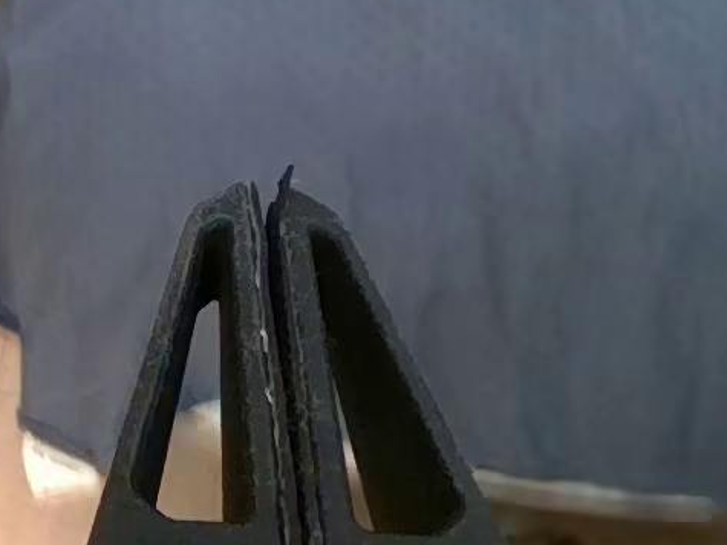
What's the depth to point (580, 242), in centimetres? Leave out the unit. 40.8
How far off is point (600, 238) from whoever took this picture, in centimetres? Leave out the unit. 40.8
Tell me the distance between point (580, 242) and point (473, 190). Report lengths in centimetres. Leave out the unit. 5.0
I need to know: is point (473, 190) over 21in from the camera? no
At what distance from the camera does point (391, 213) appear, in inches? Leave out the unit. 15.3
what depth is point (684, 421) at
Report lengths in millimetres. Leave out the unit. 475
